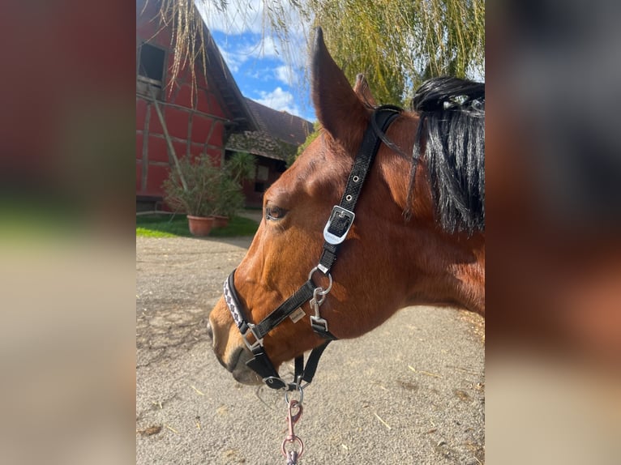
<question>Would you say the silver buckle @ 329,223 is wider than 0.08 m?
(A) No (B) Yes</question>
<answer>A</answer>
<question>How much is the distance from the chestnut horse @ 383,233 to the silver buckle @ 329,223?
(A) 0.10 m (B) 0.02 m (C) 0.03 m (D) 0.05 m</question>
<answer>A</answer>
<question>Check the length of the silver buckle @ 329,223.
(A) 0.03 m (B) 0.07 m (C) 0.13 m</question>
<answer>B</answer>
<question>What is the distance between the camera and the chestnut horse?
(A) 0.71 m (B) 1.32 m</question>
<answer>A</answer>
